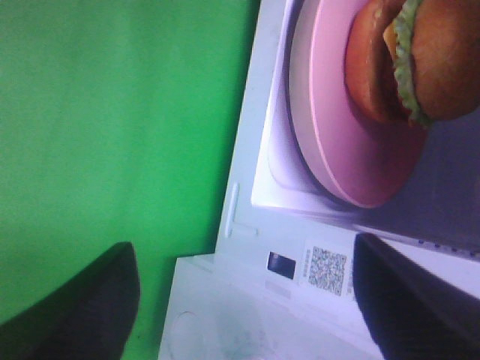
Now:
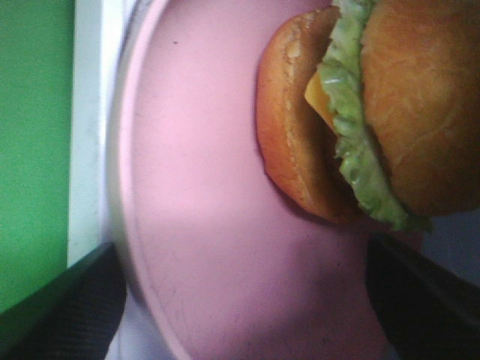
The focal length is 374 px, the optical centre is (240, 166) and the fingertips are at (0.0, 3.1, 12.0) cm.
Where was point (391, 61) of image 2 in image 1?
[429, 22]
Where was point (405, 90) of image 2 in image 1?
[433, 37]
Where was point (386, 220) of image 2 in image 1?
[409, 108]
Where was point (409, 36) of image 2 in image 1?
[440, 12]
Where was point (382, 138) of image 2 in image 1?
[417, 61]
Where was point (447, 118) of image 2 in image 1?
[450, 54]
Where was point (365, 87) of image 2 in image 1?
[414, 34]
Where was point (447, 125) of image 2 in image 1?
[449, 58]
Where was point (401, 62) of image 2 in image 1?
[434, 23]
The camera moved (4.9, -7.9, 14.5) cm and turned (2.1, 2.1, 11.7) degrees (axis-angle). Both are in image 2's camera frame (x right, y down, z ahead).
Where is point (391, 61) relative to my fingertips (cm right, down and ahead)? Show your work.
Same point in image 1: (429, 22)
Lens distortion: small
Corrected for the turn = (429, 22) rotated by (-2.1, -2.1, -11.7) degrees = (379, 7)
Parallax in y = 7 - 61 = -54 px
Pixels from centre = 7 - 166 = -159 px
Depth = (focal length * move down - pixels from centre * move ahead) / parallax = (374 * (-7.9) - (-159) * 14.5) / (-54) = (-2954.6 - (-2305.5)) / (-54) = -649.1 / (-54) = 12.0 cm
Right of the camera = (x - centre x) * depth / focal length = (391 - 240) * 12.0 / 374 = 4.8 cm
Down from the camera = (y - centre y) * depth / focal length = (61 - 166) * 12.0 / 374 = -3.4 cm
Offset = (right, down, depth) - fingertips = (4.8, -3.4, 12.0) - (0.0, 3.1, 12.0) = (4.8, -6.5, 0.0) cm
Between the fingers? no
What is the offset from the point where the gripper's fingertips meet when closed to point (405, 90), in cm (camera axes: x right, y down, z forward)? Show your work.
Same point in image 1: (433, 37)
Lens distortion: small
Corrected for the turn = (433, 37) rotated by (-2.1, -2.1, -11.7) degrees = (386, 20)
Parallax in y = 20 - 90 = -70 px
Pixels from centre = 20 - 166 = -146 px
Depth = (focal length * move down - pixels from centre * move ahead) / parallax = (374 * (-7.9) - (-146) * 14.5) / (-70) = (-2954.6 - (-2117)) / (-70) = -837.6 / (-70) = 12.0 cm
Right of the camera = (x - centre x) * depth / focal length = (405 - 240) * 12.0 / 374 = 5.3 cm
Down from the camera = (y - centre y) * depth / focal length = (90 - 166) * 12.0 / 374 = -2.4 cm
Offset = (right, down, depth) - fingertips = (5.3, -2.4, 12.0) - (0.0, 3.1, 12.0) = (5.3, -5.5, 0.0) cm
Between the fingers? no
